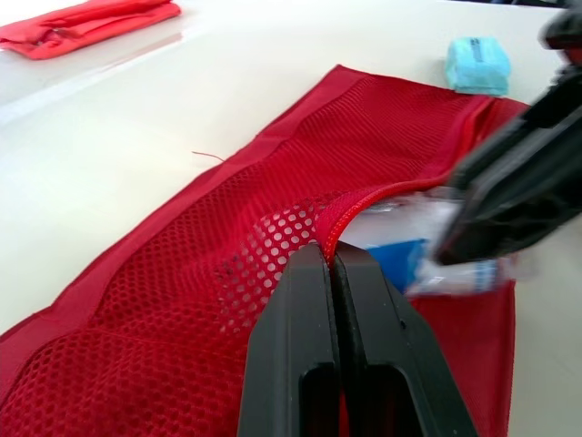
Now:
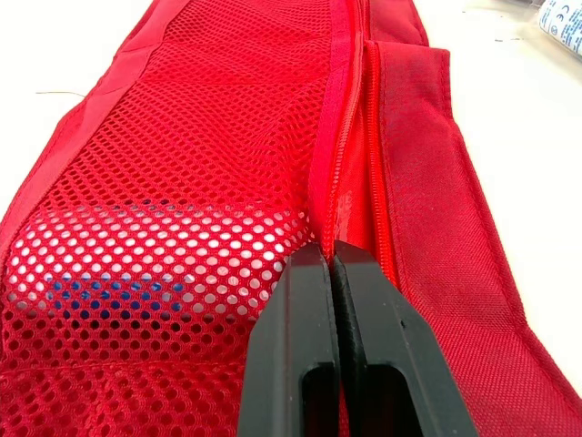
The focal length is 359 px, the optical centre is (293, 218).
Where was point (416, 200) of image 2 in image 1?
hidden
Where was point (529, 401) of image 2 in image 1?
out of view
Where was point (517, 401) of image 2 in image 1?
out of view
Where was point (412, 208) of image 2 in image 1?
hidden
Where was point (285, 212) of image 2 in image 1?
hidden
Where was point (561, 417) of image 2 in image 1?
out of view
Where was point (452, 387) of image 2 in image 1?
on the gripper
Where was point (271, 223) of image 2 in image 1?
hidden
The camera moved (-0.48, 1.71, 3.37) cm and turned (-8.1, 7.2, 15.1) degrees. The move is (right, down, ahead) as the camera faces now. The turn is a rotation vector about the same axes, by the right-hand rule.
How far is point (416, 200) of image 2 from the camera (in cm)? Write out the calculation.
Same point in image 1: hidden, so can't triangulate
Estimated depth ~ 12.0 cm
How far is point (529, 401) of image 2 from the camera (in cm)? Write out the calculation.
Same point in image 1: out of view, so can't triangulate
Estimated depth ~ 8.7 cm
